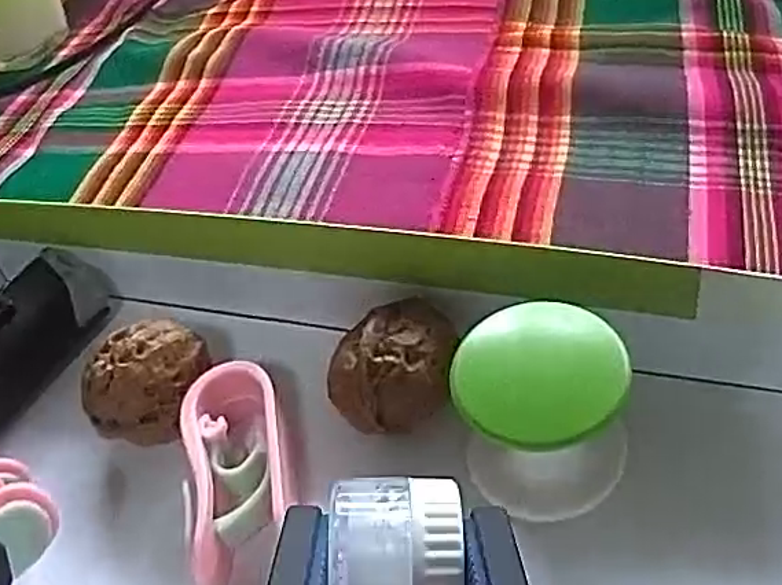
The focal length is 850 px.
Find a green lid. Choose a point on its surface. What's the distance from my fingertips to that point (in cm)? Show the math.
Where the fingertips would meet: at (392, 556), depth ≈ 12.9 cm
Green lid: at (540, 376), depth ≈ 15.2 cm
Forward = object depth - fingertip depth = 15.2 - 12.9 = 2.3 cm
Right of the fingertips ≈ 2.7 cm
Down from the fingertips ≈ -2.7 cm
Straight-line distance = √(forward² + right² + down²) = √(2.3² + 2.7² + (-2.7)²) = 4.5 cm
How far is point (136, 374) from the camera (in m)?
0.179
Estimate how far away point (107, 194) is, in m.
0.269
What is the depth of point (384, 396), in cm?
17.2
